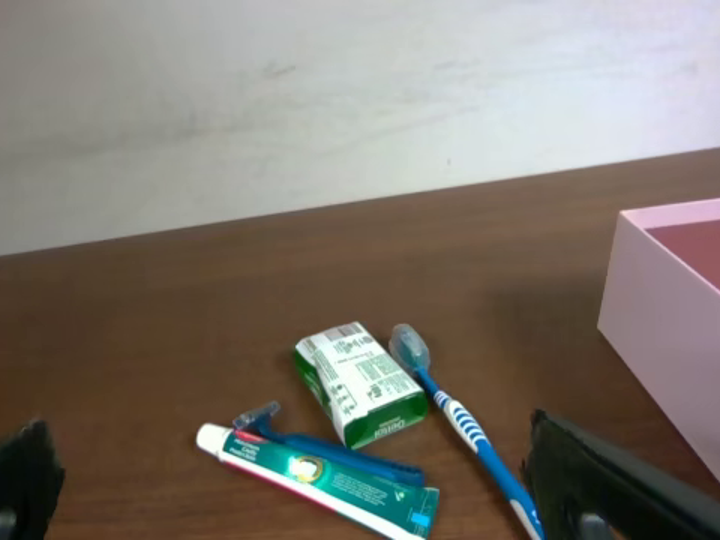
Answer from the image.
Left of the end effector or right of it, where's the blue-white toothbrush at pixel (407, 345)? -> right
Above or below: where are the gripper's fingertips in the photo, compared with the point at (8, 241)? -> below
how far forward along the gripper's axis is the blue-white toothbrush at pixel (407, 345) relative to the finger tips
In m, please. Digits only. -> 0.214
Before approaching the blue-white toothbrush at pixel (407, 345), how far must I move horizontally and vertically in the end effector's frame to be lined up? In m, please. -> 0.078 right and 0.126 down
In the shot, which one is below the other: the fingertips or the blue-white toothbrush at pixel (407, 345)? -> the fingertips
